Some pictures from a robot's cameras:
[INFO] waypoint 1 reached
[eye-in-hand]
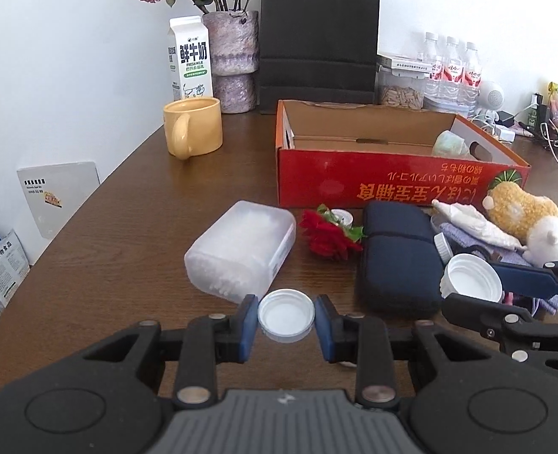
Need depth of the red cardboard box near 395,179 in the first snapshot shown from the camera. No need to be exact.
33cm
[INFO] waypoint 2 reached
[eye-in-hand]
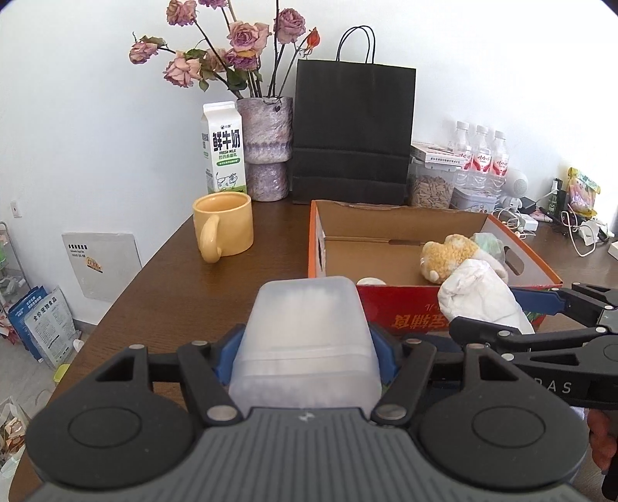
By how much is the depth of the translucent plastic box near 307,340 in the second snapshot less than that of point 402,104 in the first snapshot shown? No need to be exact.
53cm
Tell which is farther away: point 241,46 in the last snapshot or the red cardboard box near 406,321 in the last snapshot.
Point 241,46 in the last snapshot
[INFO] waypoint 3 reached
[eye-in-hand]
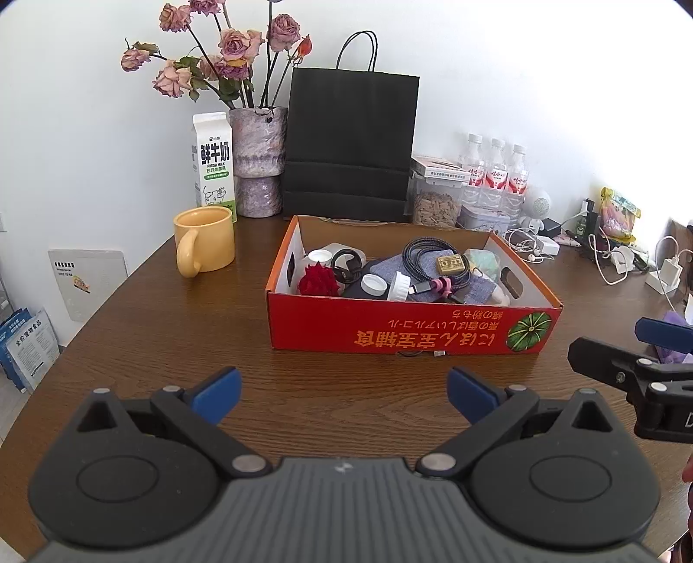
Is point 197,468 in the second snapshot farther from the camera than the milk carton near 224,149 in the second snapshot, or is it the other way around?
The milk carton near 224,149 in the second snapshot
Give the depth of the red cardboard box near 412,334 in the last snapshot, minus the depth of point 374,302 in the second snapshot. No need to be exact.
5cm
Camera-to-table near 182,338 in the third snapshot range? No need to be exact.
33cm
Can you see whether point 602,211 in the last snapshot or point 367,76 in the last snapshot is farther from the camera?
Point 602,211 in the last snapshot
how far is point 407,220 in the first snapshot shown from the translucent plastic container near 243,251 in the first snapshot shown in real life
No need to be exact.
16cm
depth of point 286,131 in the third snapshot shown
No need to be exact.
59cm
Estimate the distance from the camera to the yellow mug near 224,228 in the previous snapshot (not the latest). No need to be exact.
41cm
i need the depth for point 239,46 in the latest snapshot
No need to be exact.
41cm
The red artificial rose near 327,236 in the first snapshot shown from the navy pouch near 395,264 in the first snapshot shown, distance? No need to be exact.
6cm
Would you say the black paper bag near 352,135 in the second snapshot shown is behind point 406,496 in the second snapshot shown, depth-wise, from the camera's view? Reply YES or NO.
YES
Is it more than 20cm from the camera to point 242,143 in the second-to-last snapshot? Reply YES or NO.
YES
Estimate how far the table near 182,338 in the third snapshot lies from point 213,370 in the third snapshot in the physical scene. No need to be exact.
7cm
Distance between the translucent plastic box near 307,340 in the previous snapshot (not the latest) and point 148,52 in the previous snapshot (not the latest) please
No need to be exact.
65cm
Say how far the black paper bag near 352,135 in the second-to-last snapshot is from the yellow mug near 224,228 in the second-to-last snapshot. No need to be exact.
34cm
